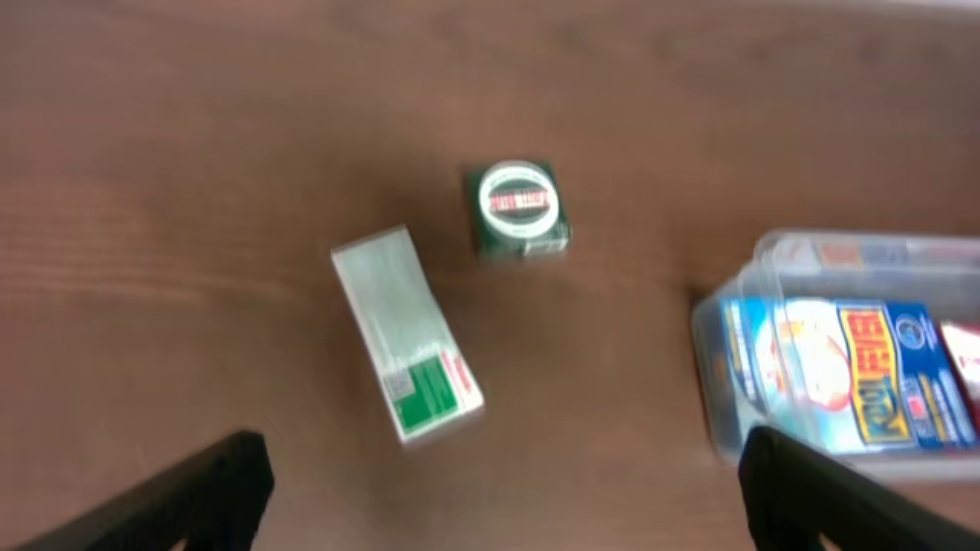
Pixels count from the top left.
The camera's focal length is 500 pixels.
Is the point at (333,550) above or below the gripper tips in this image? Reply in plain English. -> In the image, the point at (333,550) is below the gripper tips.
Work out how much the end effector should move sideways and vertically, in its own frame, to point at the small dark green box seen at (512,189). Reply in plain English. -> You'd move 1.3 cm right and 2.5 cm down.
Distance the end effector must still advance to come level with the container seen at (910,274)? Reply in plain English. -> 23.3 cm.
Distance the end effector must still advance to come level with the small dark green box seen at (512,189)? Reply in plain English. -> 26.4 cm.
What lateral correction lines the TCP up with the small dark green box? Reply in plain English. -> Best guess: 1.3 cm right.
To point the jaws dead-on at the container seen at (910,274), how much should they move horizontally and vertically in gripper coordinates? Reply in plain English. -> Go 28.5 cm right and 7.5 cm down.
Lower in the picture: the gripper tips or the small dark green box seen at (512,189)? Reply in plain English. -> In the picture, the gripper tips appear lower than the small dark green box seen at (512,189).
